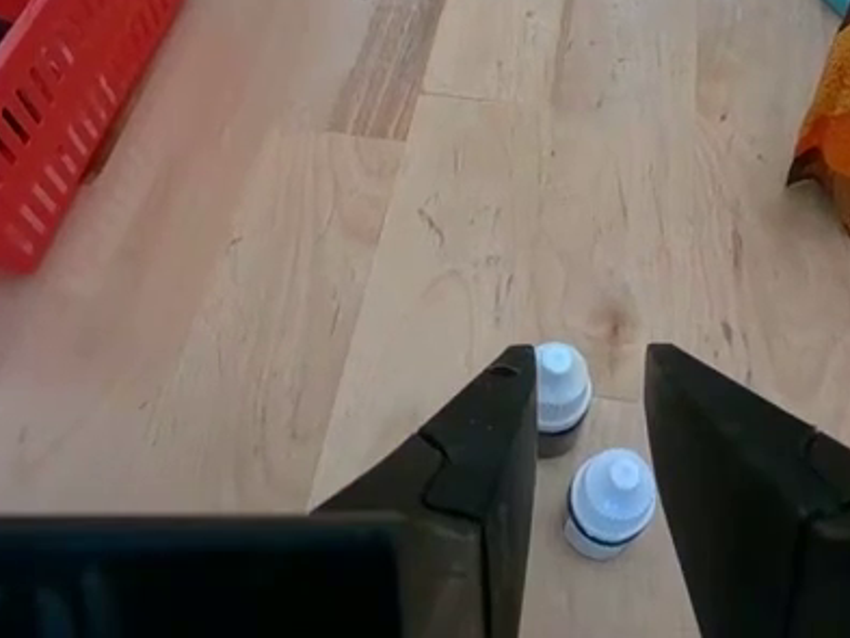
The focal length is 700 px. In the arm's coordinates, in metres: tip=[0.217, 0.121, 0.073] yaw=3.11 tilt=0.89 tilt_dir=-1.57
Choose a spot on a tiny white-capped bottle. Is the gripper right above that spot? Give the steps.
Tiny white-capped bottle: at (613, 500)
Spot straight below the gripper: (581, 448)
Offset right in the picture ≈ 0.006 m
Offset up in the picture ≈ -0.012 m
Picture right, in the arm's axes = (cos(yaw), sin(yaw)) = (cos(3.11), sin(3.11)) = (-1.000, 0.032)
Picture up, in the arm's axes = (-sin(yaw), cos(yaw)) = (-0.032, -1.000)
Move = offset right × picture right + offset up × picture up = 0.006 × (-1.000, 0.032) + (-0.012) × (-0.032, -1.000) = (-0.006, 0.012) m
Goal = tip + move = (0.217, 0.121) + (-0.006, 0.012) = (0.211, 0.133) m
Distance to move = √((-0.006)² + 0.012²) = 0.013 m
Lined up (within 0.02 m)? 0.013 < 0.02, so yes
